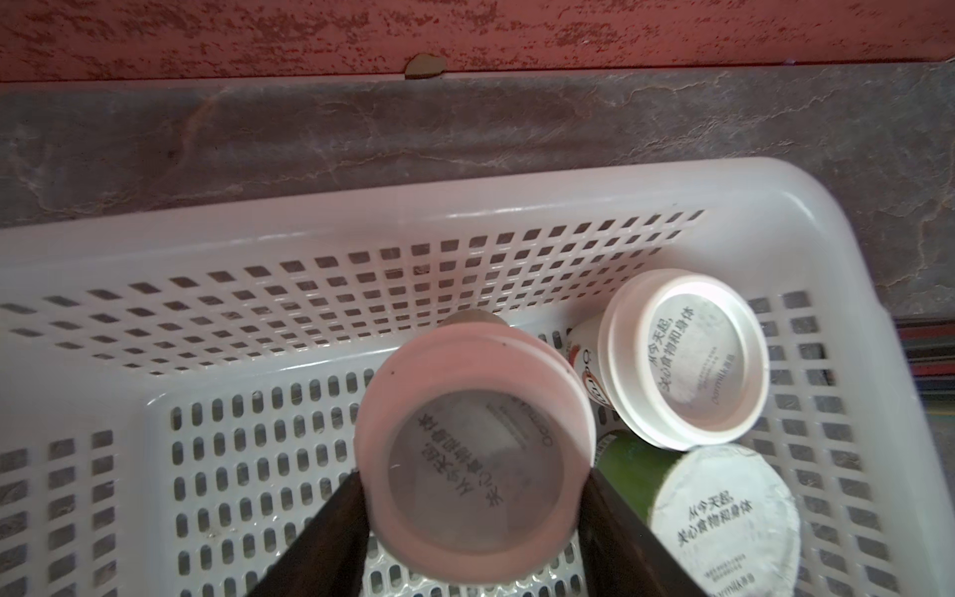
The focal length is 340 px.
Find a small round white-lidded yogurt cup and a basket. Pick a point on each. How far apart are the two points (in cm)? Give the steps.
Small round white-lidded yogurt cup: at (668, 357), depth: about 14.7 cm
Basket: at (200, 330), depth: about 13.2 cm
Offset in the image plane: about 19.3 cm
Depth offset = 14.7 - 13.2 = 1.5 cm
Total distance = sqrt(offset in the image plane^2 + depth offset^2) = sqrt(19.3^2 + 1.5^2) = 19.4 cm
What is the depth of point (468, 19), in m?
0.22
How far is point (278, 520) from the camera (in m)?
0.17
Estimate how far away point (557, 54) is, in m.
0.26
